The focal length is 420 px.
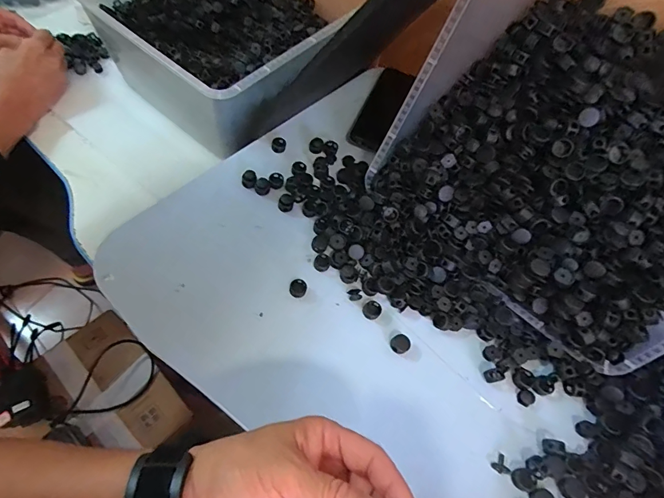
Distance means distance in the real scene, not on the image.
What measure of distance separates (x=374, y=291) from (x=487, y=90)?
0.23 m

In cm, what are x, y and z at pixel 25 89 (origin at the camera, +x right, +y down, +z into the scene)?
(-40.2, -21.0, 50.7)

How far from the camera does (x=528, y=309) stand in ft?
1.38

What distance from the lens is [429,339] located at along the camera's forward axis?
0.42 m

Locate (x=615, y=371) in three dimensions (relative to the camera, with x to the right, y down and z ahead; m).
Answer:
(0.251, 0.109, 0.400)

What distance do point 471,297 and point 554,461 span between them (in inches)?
5.94

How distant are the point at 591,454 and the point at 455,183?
0.27 m

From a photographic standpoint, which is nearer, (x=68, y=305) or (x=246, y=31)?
(x=246, y=31)

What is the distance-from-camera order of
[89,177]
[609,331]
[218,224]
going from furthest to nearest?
[89,177] > [218,224] > [609,331]

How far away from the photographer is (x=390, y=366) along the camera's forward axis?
1.301 ft

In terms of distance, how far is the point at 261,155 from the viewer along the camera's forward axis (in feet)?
1.61

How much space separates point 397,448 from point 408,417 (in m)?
0.03

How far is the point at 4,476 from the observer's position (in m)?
0.23

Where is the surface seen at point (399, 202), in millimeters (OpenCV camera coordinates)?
(69, -49, 443)

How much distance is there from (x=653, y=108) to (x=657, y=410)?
0.859 feet

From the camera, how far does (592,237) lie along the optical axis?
1.292 ft

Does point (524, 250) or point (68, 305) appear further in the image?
point (68, 305)

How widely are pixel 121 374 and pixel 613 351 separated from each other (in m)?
0.74

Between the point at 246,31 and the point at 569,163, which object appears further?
the point at 246,31

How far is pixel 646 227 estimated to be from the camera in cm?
38.4

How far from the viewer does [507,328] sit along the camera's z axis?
0.42 metres

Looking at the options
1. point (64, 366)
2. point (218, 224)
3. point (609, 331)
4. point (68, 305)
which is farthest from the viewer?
point (68, 305)

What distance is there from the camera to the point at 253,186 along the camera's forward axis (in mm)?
463
